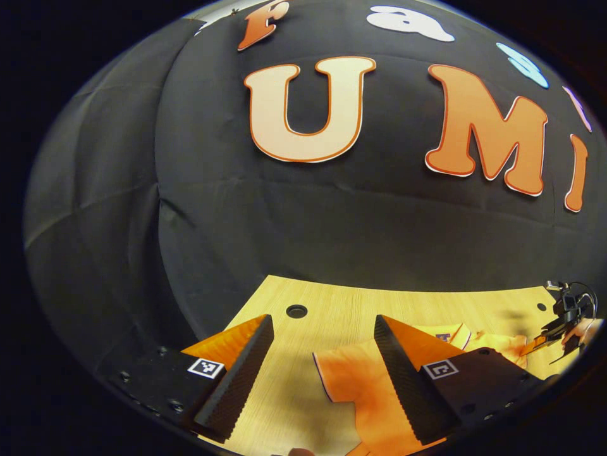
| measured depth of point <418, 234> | 446 mm |
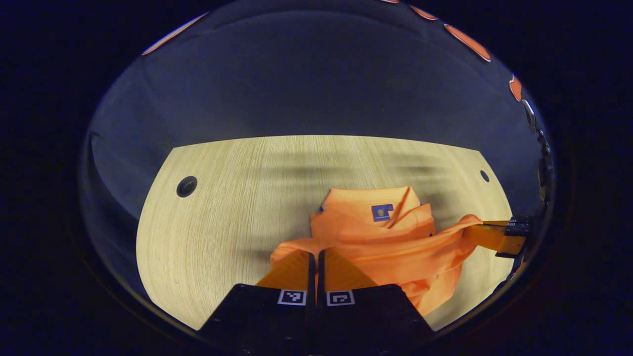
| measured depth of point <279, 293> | 63 mm |
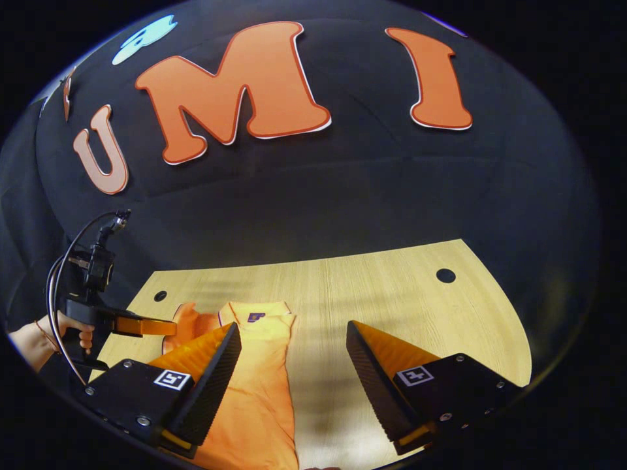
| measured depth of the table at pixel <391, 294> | 430 mm |
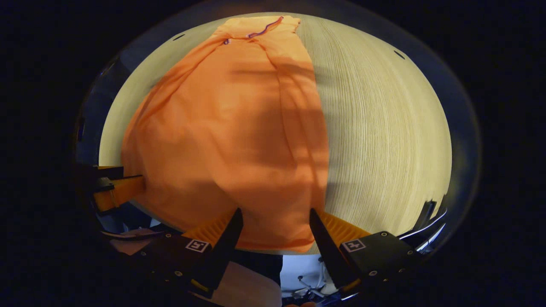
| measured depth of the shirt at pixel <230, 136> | 136 mm |
